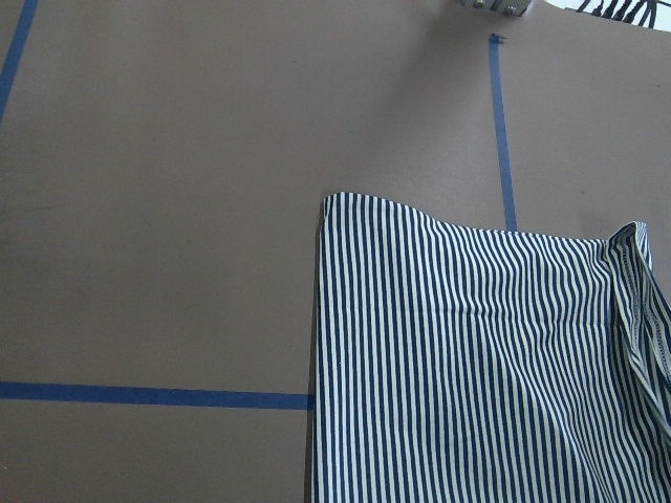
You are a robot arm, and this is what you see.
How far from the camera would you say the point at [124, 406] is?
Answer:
about 304 mm
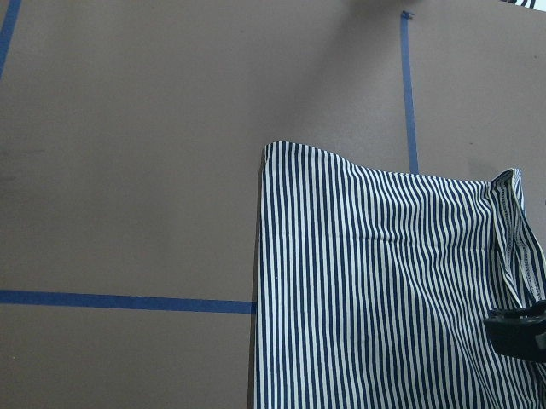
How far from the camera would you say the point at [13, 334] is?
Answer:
about 294 mm
